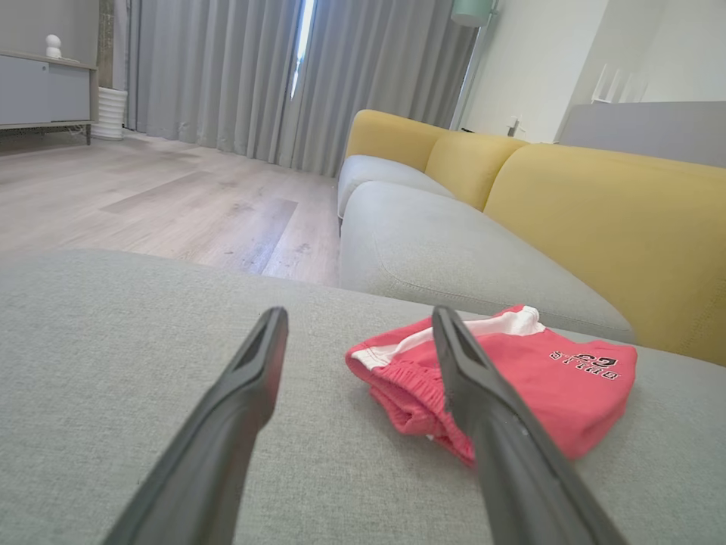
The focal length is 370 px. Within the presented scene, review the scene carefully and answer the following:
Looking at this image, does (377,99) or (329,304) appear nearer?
(329,304)

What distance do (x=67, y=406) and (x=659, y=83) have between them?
87.50 inches

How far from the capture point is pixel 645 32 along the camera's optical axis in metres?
1.66

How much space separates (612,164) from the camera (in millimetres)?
1033

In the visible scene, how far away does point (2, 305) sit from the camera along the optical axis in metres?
0.28

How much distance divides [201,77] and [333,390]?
3.85 m

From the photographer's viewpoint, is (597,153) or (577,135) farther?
(577,135)

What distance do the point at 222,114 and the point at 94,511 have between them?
12.546 ft

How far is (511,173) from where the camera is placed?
1552 mm

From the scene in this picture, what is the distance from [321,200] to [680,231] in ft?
6.98

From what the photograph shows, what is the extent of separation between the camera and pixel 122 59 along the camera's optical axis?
3.08m

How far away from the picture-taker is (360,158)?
2.51 meters

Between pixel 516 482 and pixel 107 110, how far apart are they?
11.265 ft

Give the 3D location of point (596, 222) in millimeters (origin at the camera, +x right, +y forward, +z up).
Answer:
(625, 994, 132)

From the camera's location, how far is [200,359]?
0.27 meters

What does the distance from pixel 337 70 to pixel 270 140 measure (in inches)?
34.68

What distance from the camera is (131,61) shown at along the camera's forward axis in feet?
10.31

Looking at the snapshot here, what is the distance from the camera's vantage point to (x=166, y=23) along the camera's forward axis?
314.0 cm

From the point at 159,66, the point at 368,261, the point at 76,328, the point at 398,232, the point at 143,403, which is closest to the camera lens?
the point at 143,403

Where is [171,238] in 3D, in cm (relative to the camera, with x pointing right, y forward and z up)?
(-73.1, 139.7, 13.1)

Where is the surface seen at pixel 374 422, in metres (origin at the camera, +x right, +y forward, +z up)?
(0.008, 0.250, -0.104)

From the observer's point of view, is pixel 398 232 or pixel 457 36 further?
pixel 457 36

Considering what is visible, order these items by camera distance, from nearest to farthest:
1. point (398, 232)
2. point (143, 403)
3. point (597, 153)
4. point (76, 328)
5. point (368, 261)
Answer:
1. point (143, 403)
2. point (76, 328)
3. point (368, 261)
4. point (398, 232)
5. point (597, 153)
